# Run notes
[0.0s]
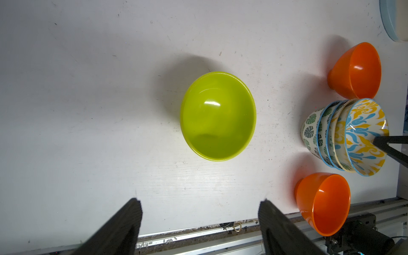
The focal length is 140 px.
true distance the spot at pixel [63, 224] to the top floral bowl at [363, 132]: 20 in
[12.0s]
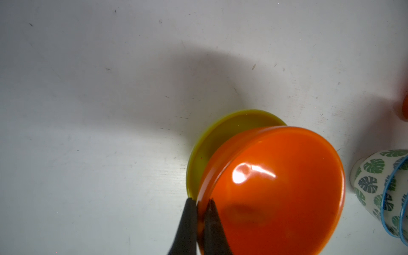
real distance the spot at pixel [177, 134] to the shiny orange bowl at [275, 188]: 4 in
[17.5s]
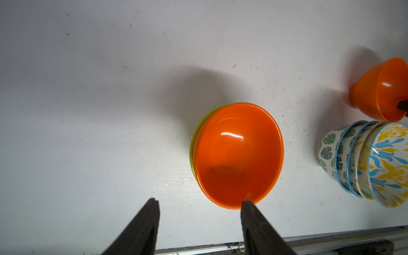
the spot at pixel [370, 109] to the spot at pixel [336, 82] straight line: 3 in
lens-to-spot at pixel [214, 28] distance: 9 in
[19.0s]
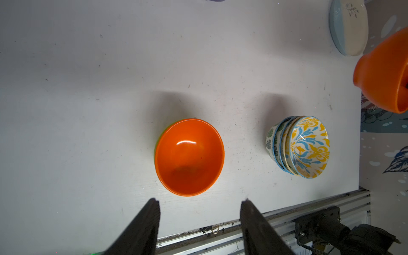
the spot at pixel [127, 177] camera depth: 10 in
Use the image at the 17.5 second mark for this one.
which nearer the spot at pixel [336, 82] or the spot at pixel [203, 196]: the spot at pixel [203, 196]
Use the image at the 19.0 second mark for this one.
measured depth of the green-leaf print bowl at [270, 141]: 13 in
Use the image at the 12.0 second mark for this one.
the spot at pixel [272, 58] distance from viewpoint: 7 in
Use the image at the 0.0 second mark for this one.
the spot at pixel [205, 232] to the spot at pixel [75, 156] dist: 9 in
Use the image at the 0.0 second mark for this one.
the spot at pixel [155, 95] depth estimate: 9 in
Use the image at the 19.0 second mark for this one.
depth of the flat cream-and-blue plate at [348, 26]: 19 in
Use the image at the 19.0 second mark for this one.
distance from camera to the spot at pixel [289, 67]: 16 in
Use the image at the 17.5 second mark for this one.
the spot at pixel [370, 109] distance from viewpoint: 10 in
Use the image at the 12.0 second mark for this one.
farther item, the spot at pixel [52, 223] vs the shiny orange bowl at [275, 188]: the spot at pixel [52, 223]
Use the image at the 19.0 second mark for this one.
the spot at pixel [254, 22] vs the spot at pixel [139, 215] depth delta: 11 in
